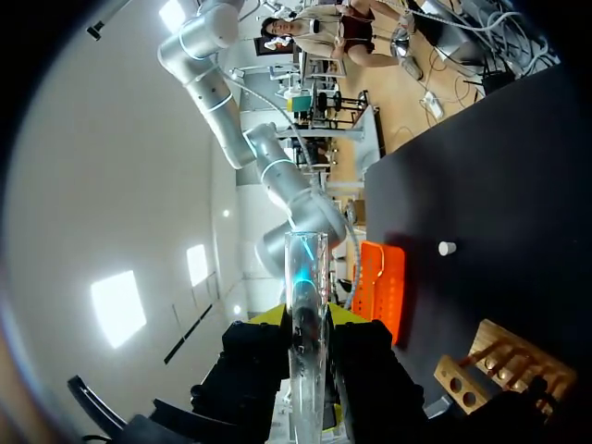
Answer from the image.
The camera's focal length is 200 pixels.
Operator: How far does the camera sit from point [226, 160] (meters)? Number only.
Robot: 4.19
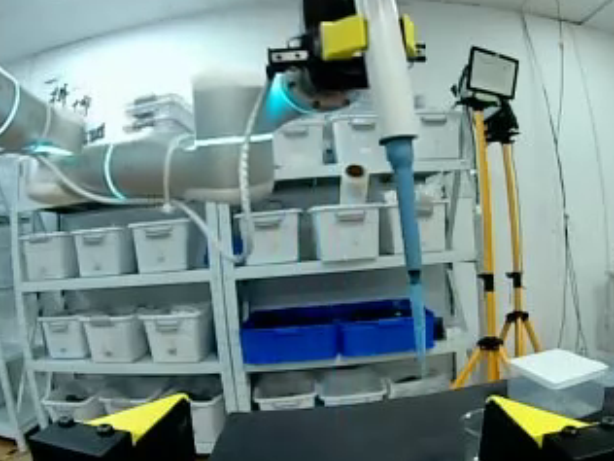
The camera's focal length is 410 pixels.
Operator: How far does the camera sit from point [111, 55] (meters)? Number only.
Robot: 2.37
